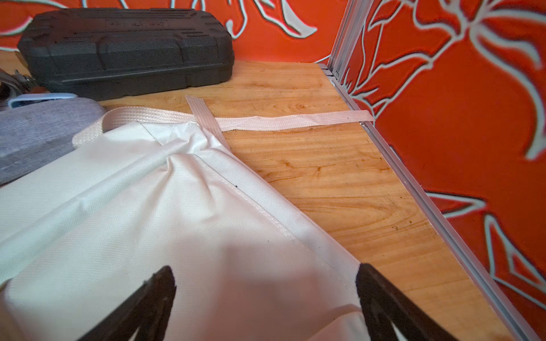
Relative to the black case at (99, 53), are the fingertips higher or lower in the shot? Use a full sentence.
The fingertips are lower in the shot.
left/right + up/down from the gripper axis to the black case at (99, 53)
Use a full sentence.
To center the black case at (99, 53) on the tool axis, the gripper moves 19.6 centimeters left and 9.6 centimeters up.
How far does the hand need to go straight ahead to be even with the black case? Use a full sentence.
The approach depth from the fingertips to the black case is about 20.0 centimeters.
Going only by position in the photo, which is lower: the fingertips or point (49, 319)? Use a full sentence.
Point (49, 319) is lower in the photo.
